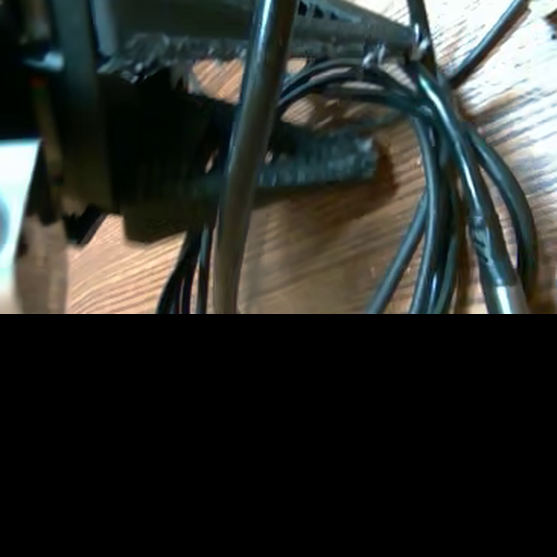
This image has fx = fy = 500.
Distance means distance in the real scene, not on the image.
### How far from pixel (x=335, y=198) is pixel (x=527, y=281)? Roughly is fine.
roughly 3 in

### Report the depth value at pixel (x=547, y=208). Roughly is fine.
roughly 5 in

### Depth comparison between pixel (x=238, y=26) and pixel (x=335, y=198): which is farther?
pixel (x=335, y=198)

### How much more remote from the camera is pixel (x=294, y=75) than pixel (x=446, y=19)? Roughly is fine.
roughly 1 in

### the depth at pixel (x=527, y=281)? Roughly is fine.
roughly 5 in

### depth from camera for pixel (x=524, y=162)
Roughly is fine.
roughly 5 in

